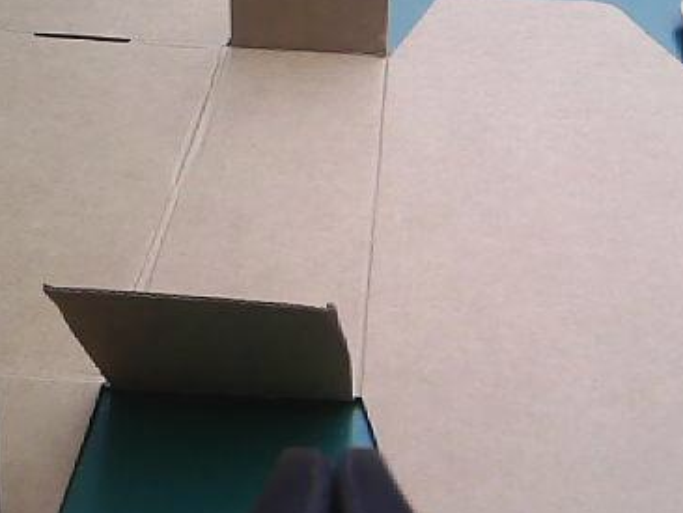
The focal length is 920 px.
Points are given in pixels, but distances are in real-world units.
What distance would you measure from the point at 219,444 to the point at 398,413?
6.8cm

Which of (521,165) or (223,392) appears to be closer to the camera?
(223,392)

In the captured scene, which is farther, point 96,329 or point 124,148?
point 124,148

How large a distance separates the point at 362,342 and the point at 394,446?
0.05 metres

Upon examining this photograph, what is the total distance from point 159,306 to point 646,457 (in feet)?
0.60

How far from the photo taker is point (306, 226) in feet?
1.42

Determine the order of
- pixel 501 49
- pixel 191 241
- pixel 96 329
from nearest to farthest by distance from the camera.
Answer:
pixel 96 329 → pixel 191 241 → pixel 501 49

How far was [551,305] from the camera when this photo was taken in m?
0.40

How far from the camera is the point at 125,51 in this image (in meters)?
0.55

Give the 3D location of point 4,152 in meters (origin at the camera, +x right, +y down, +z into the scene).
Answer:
(-0.169, -0.052, 0.462)

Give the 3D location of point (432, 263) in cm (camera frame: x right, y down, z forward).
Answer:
(4.1, 0.3, 41.4)

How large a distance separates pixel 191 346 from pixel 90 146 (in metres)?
0.19

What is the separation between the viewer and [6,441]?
327mm

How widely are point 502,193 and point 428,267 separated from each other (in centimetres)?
7.1

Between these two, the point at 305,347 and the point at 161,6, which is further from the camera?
the point at 161,6

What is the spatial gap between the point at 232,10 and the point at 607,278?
0.27m

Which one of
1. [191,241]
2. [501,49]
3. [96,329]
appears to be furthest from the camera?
[501,49]

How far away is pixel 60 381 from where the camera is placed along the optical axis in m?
0.35

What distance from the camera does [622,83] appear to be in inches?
21.41

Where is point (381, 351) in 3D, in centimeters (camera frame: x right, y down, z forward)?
(1.6, 3.8, 37.1)

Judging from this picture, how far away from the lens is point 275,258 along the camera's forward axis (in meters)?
0.41

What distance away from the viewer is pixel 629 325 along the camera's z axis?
38.9 cm

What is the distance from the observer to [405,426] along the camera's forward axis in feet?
1.12
